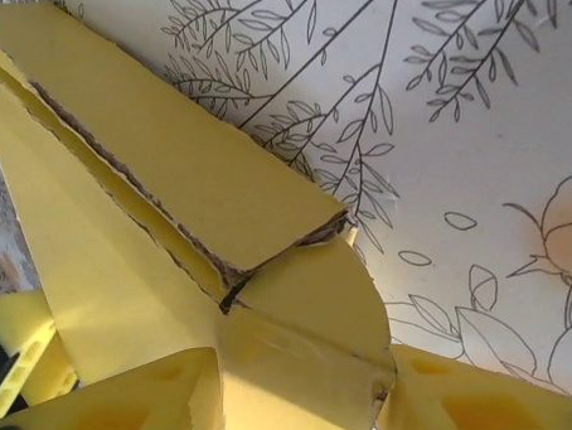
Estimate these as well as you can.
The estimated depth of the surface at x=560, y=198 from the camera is 8 centimetres.
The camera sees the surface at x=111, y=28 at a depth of 14 centimetres.
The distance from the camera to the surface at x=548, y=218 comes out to 8 centimetres.
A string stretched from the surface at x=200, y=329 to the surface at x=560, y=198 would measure 7 centimetres.
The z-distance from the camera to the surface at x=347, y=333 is 8 centimetres.
